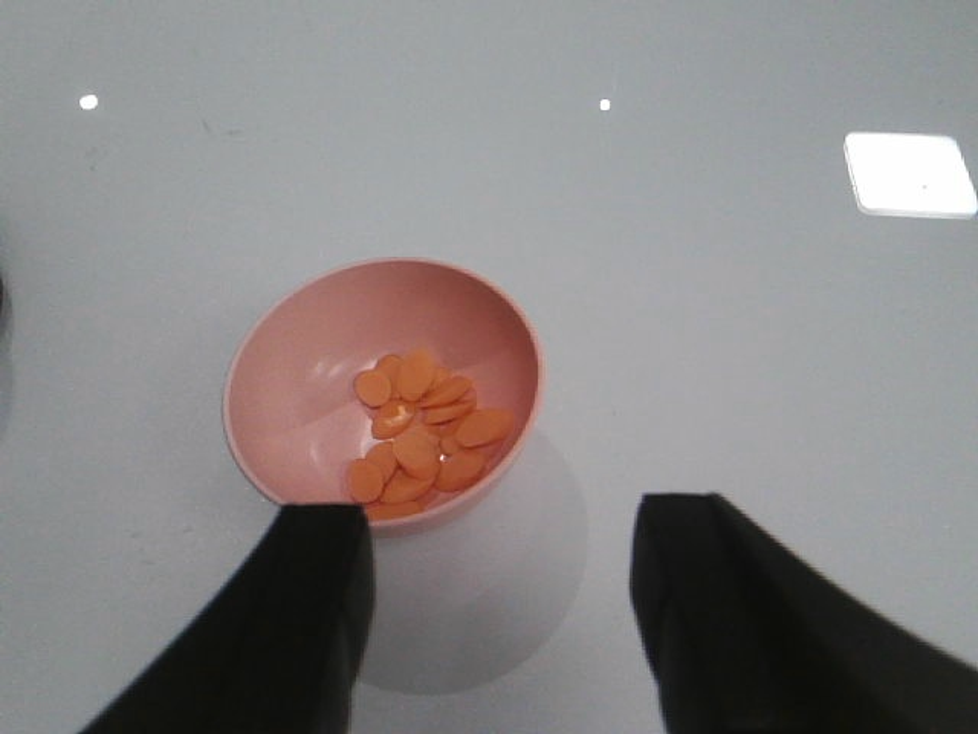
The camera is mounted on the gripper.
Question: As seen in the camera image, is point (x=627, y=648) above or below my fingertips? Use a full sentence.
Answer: In the camera image, point (x=627, y=648) is below the fingertips.

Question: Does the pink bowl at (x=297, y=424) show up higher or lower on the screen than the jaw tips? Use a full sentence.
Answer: The pink bowl at (x=297, y=424) is higher in the picture.

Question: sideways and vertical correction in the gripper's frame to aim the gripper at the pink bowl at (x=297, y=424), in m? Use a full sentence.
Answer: The sideways and vertical offset from the gripper's axis to the pink bowl at (x=297, y=424) is 0.092 meters to the left and 0.085 meters down.

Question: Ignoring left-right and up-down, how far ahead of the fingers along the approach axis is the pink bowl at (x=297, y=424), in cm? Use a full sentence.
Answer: For the fingertips to be even with the pink bowl at (x=297, y=424), the arm must advance 21.7 centimeters.

